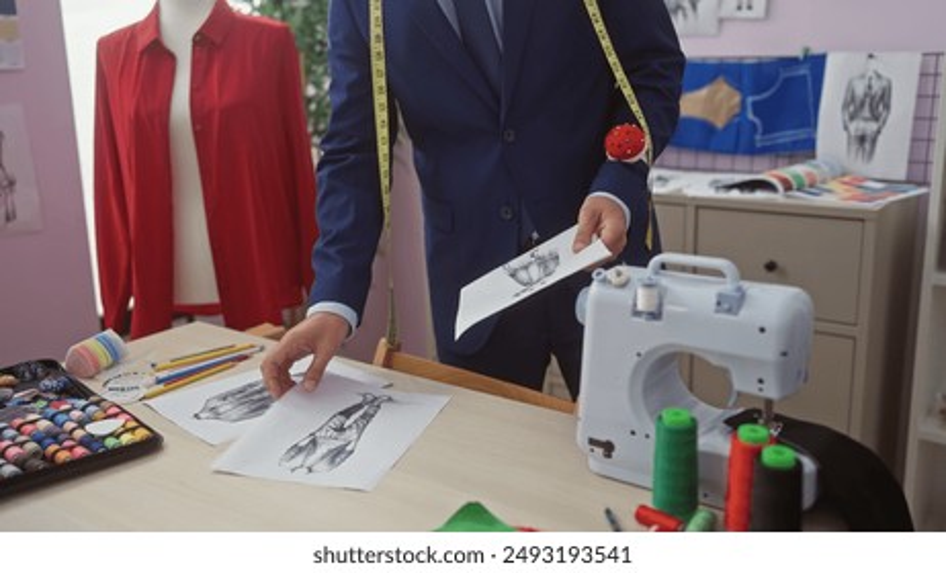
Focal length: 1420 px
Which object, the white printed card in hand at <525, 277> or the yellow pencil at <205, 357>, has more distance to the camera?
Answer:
the yellow pencil
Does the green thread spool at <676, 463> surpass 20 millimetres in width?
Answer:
yep
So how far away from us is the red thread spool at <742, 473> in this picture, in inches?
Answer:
about 56.2 inches
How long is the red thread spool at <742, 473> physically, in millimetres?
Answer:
about 109 millimetres
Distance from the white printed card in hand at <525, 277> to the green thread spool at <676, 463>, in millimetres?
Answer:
about 306 millimetres
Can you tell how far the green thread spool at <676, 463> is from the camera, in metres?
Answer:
about 1.469 metres
